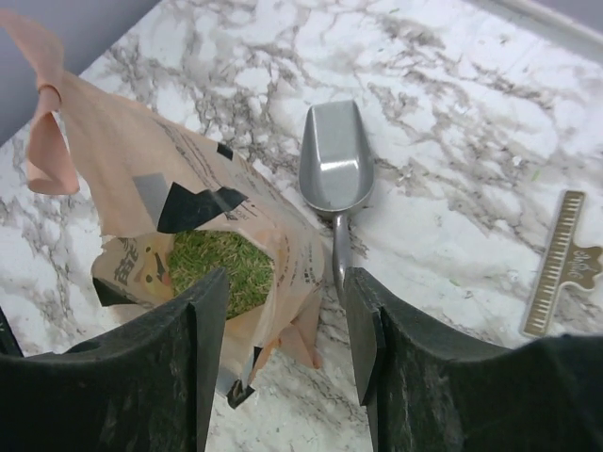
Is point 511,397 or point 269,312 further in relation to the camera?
point 269,312

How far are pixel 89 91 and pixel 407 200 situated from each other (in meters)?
0.305

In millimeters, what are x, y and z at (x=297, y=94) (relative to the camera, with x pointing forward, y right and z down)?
(476, -8, -171)

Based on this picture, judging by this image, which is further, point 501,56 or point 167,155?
point 501,56

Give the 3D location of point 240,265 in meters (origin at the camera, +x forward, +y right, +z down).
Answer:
(0.340, -0.057, 0.034)

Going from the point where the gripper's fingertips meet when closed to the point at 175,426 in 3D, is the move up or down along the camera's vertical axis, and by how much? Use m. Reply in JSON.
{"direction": "down", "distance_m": 0.027}

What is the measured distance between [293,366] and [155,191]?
0.242 meters

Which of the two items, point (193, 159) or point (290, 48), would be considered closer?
point (193, 159)

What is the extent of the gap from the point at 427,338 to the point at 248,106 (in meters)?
0.461

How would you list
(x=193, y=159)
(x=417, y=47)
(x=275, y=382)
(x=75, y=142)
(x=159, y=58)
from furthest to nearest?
1. (x=159, y=58)
2. (x=417, y=47)
3. (x=275, y=382)
4. (x=193, y=159)
5. (x=75, y=142)

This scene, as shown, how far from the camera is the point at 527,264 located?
34.7cm

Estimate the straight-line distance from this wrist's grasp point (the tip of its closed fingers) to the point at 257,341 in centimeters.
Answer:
5.8

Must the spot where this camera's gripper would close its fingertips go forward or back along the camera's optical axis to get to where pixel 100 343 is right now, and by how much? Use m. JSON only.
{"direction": "back", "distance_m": 0.074}

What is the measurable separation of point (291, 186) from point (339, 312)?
154mm

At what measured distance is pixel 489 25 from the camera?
442 millimetres

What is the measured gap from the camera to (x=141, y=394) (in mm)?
66

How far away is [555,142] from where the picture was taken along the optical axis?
14.85 inches

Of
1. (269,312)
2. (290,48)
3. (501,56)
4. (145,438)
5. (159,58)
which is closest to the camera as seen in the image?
(145,438)

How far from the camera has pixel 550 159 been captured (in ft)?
1.223

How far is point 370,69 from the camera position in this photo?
18.19 inches

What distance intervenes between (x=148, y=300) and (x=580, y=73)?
1.588 ft

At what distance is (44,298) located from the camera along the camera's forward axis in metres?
0.469

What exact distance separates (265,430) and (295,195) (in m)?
0.246

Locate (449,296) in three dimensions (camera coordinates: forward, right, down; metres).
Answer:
(0.354, 0.141, 0.066)

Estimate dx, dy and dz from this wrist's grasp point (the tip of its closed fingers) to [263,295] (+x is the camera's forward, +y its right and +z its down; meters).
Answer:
(0.171, -0.028, 0.040)

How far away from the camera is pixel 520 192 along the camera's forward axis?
1.213 feet

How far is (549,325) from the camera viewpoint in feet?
1.062
